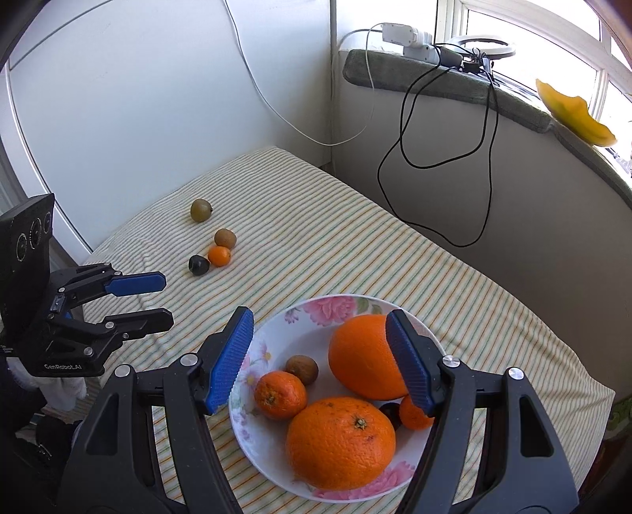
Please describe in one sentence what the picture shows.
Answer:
A gripper with blue finger pads is positioned over a floral plate of oranges and other small round items on a striped tablecloth, with a second gripper at the left, a few more small round items on the table, and cables on a windowsill behind.
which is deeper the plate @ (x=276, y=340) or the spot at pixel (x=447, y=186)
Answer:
the spot at pixel (x=447, y=186)
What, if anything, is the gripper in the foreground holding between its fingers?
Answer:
Nothing appears to be gripped.
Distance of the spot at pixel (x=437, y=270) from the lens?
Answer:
about 10.3 in
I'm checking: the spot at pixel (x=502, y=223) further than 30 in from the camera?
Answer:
no
